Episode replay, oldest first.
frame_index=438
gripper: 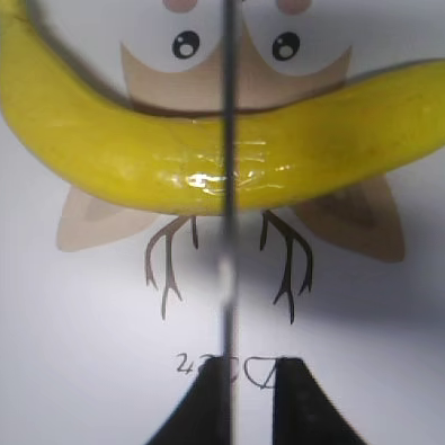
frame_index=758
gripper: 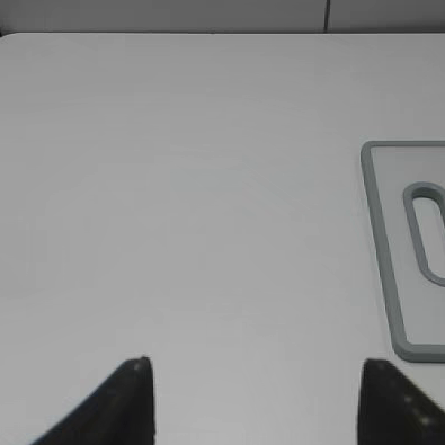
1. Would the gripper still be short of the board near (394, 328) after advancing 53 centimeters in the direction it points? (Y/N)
N
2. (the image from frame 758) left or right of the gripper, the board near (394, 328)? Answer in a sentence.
To grasp the board near (394, 328), the jaws have to slide right.
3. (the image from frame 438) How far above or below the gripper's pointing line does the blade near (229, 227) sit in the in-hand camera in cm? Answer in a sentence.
In the gripper frame, the vertical correction needed to align with the blade near (229, 227) is 0.4 centimeters up.
